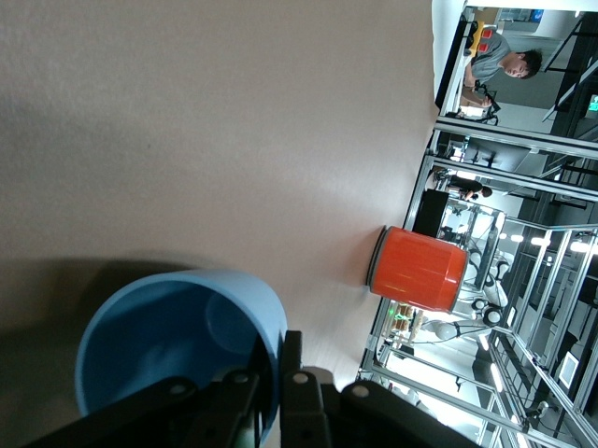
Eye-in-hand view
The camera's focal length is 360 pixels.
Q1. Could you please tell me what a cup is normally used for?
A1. Holding drinks

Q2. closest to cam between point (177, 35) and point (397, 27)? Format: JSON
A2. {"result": "point (177, 35)"}

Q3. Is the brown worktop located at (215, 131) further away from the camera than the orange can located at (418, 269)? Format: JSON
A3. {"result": false}

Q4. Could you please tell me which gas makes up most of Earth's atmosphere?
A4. Nitrogen

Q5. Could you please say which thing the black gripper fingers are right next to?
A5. The blue cup

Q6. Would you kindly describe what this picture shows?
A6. A sideways view from a gripper shows two cup-like objects on a plain surface, with metal frames, equipment and people in a workspace behind.

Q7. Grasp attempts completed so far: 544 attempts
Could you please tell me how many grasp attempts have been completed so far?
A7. So far, 544 grasp attempts have been completed.

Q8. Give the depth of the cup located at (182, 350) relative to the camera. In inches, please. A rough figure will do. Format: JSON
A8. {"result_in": 8}

